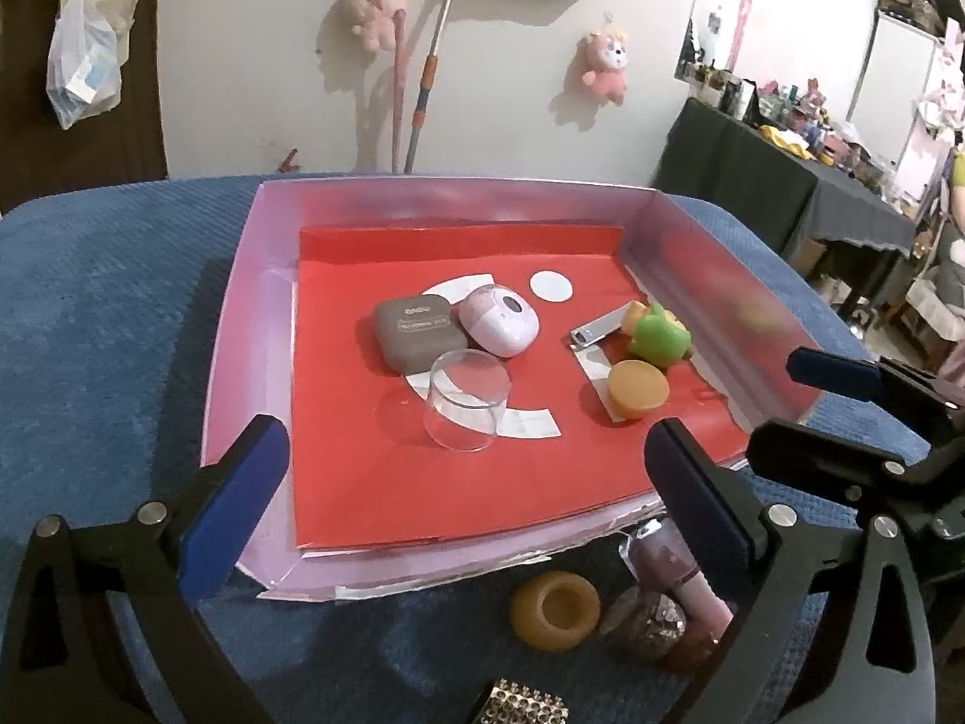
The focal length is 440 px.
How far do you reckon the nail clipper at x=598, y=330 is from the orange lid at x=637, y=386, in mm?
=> 58 millimeters
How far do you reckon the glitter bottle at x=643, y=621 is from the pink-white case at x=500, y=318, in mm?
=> 170 millimeters
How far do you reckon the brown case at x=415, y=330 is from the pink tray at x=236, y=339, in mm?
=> 99 millimeters
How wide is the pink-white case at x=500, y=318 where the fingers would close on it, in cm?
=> 4.5 centimeters
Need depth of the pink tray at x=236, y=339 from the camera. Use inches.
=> 6.6 inches
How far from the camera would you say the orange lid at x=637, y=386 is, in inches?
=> 8.9 inches
